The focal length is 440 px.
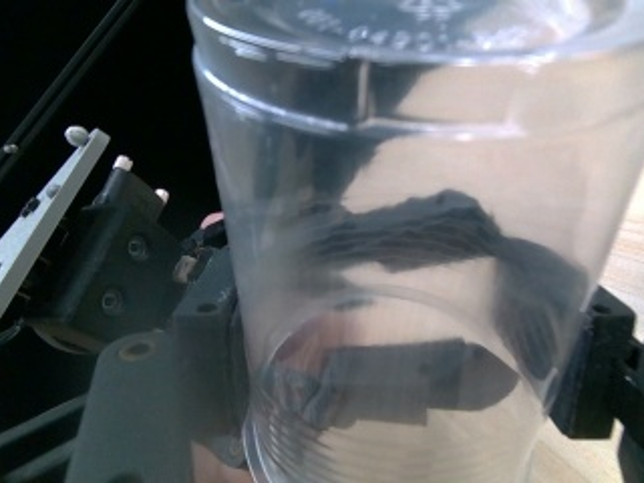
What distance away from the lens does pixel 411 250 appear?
60mm

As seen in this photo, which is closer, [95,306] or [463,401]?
[463,401]

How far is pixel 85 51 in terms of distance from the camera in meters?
1.063

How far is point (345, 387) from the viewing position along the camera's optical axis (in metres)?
0.070

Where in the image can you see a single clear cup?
(421, 202)

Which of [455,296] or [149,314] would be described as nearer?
[455,296]

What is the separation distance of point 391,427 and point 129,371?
42mm

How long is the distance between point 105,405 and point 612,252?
0.245m

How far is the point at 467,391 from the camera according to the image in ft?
0.232

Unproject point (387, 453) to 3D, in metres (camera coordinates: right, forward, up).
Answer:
(0.011, 0.073, -0.036)

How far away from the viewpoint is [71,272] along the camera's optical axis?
0.467 ft

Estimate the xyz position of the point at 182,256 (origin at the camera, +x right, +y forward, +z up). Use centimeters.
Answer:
(-5.2, 16.6, -0.6)

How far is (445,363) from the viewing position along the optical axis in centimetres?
6.8

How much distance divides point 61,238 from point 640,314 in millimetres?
242

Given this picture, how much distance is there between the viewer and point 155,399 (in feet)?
0.191

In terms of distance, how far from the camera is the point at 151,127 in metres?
1.113

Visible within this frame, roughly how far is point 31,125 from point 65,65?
165mm

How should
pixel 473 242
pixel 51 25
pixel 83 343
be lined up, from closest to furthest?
1. pixel 473 242
2. pixel 83 343
3. pixel 51 25
